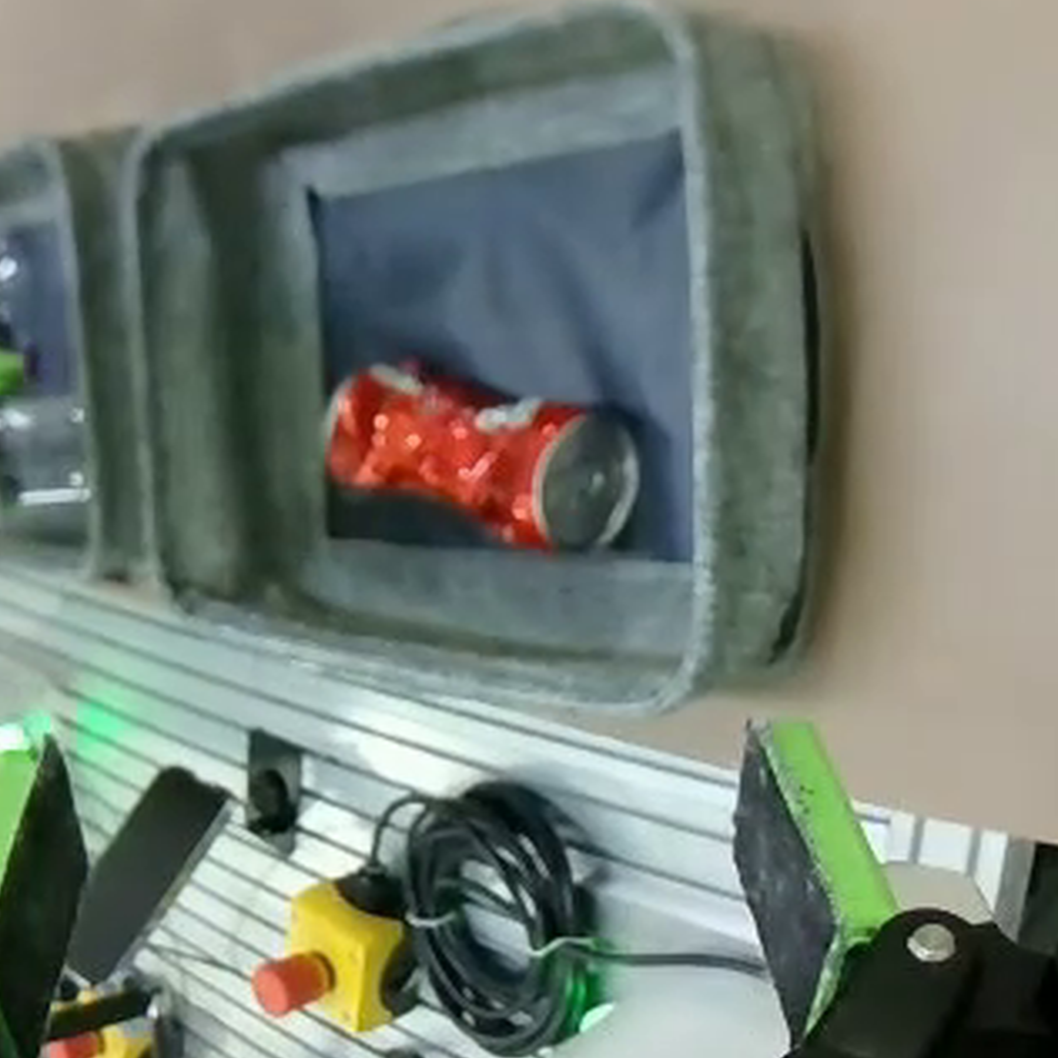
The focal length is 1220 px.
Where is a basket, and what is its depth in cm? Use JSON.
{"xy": [758, 366], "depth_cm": 35.4}
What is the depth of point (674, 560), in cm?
42.9
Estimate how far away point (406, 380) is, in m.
0.480
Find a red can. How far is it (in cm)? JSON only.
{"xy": [477, 450], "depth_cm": 43.8}
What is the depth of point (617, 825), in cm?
62.1
